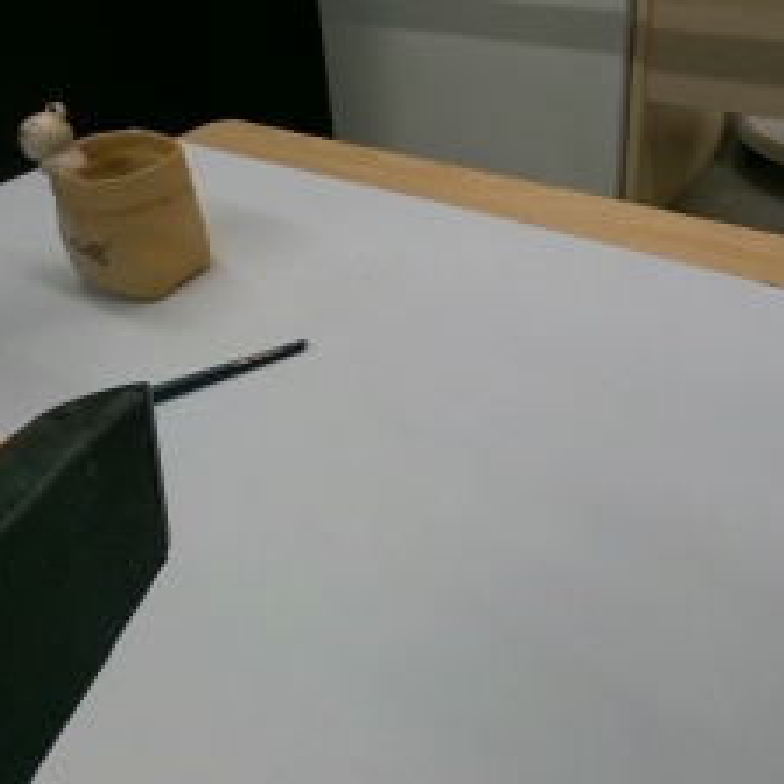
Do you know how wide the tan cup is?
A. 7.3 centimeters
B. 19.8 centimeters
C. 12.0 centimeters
A. 7.3 centimeters
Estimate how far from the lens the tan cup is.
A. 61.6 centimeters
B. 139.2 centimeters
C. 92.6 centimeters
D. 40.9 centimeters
D. 40.9 centimeters
